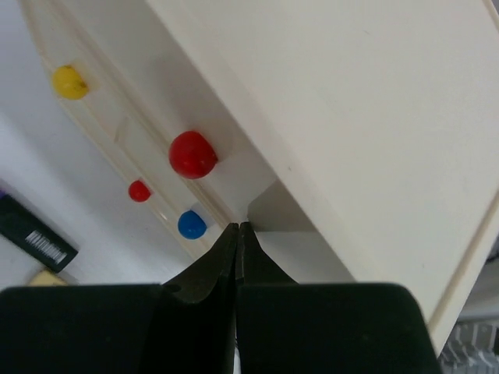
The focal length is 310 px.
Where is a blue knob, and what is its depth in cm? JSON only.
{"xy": [192, 227], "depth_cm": 19.6}
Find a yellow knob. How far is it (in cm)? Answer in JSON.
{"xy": [68, 83], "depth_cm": 17.1}
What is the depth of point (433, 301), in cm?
12.0
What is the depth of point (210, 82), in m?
0.086
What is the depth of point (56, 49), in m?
0.173
